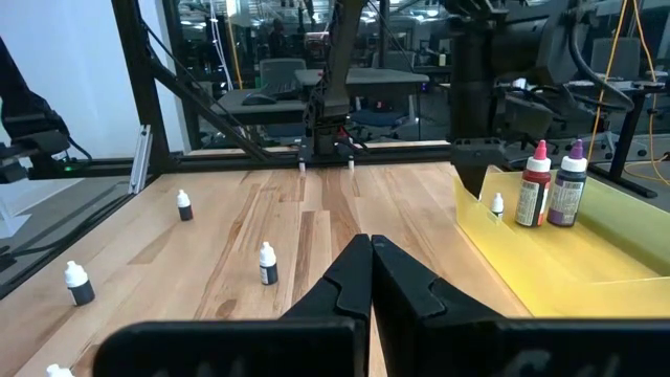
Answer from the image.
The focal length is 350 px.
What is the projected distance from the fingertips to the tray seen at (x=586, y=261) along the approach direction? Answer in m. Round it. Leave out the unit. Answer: 0.25
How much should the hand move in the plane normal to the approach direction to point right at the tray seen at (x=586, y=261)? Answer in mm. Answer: 278 to the right, 163 down
